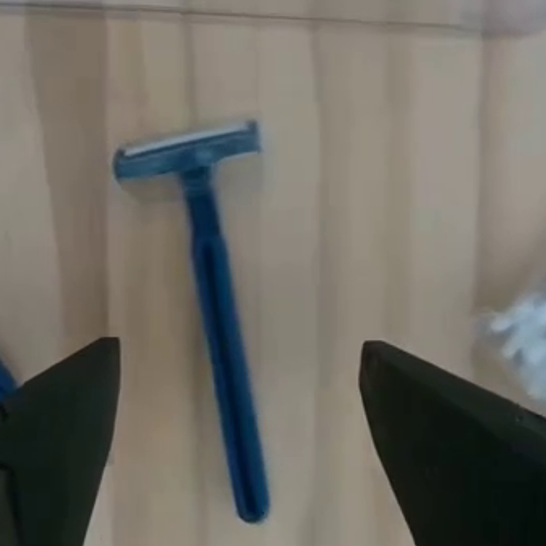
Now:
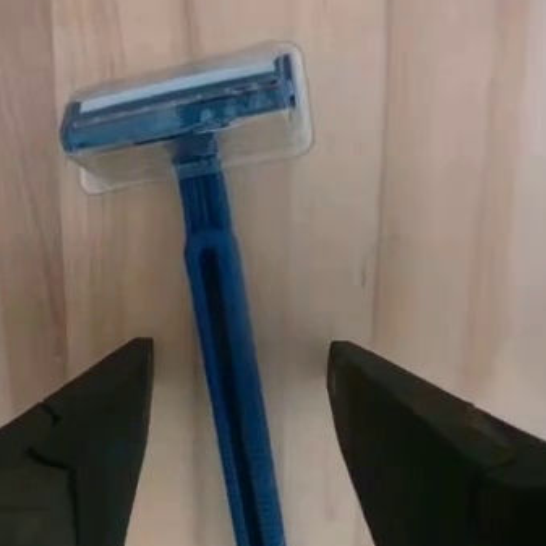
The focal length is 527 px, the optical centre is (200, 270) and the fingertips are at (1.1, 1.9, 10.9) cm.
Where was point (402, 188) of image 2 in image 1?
[333, 200]
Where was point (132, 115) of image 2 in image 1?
[157, 157]
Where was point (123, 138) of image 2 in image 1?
[152, 171]
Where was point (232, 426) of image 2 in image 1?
[228, 390]
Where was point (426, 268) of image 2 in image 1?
[354, 255]
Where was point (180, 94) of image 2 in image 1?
[187, 144]
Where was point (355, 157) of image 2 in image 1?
[303, 180]
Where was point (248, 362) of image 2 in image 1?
[235, 332]
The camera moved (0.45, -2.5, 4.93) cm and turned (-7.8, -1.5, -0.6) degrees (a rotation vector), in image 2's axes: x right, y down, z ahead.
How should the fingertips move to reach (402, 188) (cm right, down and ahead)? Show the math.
Same point in image 1: (333, 200)
Lens distortion: small
Corrected for the turn = (333, 200) rotated by (7.8, 1.5, 0.6) degrees = (353, 126)
Parallax in y = 126 - 188 = -62 px
Pixels from centre = 126 - 270 = -144 px
Depth = (focal length · move down - pixels from centre · move ahead) / parallax = (527 · (-2.5) - (-144) · 4.93) / (-62) = (-1317.5 - (-709.92)) / (-62) = -607.58 / (-62) = 9.8 cm
Right of the camera = (x - centre x) · depth / focal length = (402 - 200) · 9.8 / 527 = 3.8 cm
Down from the camera = (y - centre y) · depth / focal length = (188 - 270) · 9.8 / 527 = -1.5 cm
Offset = (right, down, depth) - fingertips = (3.8, -1.5, 9.8) - (1.1, 1.9, 10.9) = (2.7, -3.4, -1.1) cm
Between the fingers? no
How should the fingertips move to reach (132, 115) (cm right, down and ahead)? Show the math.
Same point in image 1: (157, 157)
Lens distortion: small
Corrected for the turn = (157, 157) rotated by (7.8, 1.5, 0.6) degrees = (171, 79)
Parallax in x = 171 - 132 = 39 px
Pixels from centre = 171 - 200 = -29 px
Depth = (focal length · move right - pixels from centre · move ahead) / parallax = (527 · 0.45 - (-29) · 4.93) / 39 = (237.15 - (-142.97)) / 39 = 380.12 / 39 = 9.7 cm
Right of the camera = (x - centre x) · depth / focal length = (132 - 200) · 9.7 / 527 = -1.3 cm
Down from the camera = (y - centre y) · depth / focal length = (115 - 270) · 9.7 / 527 = -2.9 cm
Offset = (right, down, depth) - fingertips = (-1.3, -2.9, 9.7) - (1.1, 1.9, 10.9) = (-2.4, -4.8, -1.2) cm
Between the fingers? no
